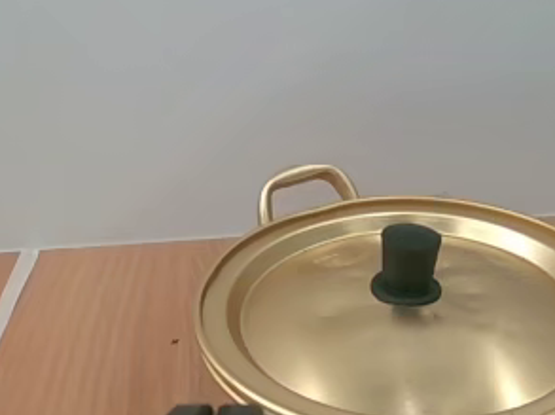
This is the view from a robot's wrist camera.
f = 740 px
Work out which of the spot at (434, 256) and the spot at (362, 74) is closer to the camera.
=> the spot at (434, 256)
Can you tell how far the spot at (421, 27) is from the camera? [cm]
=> 44.5 cm
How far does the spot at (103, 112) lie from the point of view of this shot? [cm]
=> 46.2 cm
